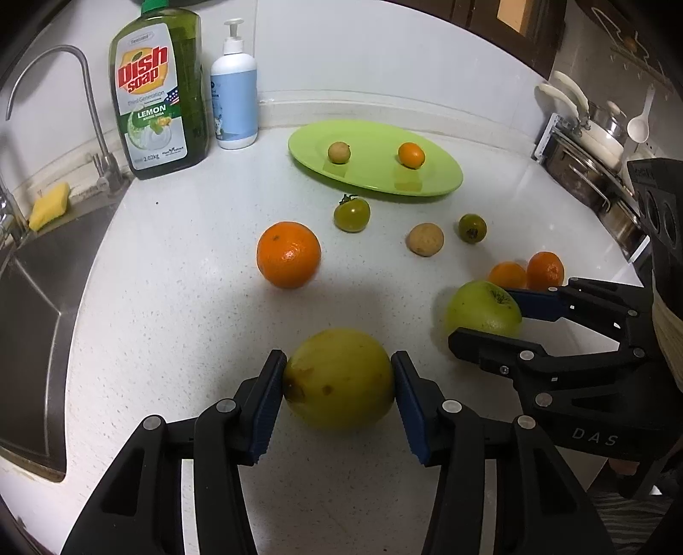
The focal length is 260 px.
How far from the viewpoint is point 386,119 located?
390 mm

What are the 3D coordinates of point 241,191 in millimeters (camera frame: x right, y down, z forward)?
(-96, -98, 236)

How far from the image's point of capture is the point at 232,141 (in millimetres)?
283

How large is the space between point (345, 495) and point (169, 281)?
0.179 meters

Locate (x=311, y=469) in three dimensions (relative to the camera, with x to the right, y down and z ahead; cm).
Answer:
(-1.3, 9.0, 10.8)

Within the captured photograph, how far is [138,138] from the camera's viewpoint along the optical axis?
0.198 m

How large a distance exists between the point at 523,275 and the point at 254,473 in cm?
22.6

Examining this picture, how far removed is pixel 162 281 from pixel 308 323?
0.380ft

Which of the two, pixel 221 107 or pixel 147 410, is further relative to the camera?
pixel 221 107

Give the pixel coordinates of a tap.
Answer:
(91,106)

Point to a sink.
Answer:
[30,308]

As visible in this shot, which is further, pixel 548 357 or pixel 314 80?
pixel 314 80

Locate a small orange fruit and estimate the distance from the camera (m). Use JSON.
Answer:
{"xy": [410, 154], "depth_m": 0.276}

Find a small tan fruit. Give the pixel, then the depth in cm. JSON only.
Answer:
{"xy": [339, 153], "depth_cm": 25.8}

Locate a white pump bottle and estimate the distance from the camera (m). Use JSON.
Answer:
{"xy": [234, 109], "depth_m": 0.248}

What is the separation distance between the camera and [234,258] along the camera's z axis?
0.184 metres

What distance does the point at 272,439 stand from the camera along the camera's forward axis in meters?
0.115

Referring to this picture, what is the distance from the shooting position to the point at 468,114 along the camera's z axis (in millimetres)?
417

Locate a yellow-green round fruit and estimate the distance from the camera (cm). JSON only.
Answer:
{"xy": [339, 377], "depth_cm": 9.5}

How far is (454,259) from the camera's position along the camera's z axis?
0.687ft

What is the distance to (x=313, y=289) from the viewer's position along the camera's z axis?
174 millimetres

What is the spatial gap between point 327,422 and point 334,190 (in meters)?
0.218

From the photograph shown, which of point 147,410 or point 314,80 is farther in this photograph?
point 314,80
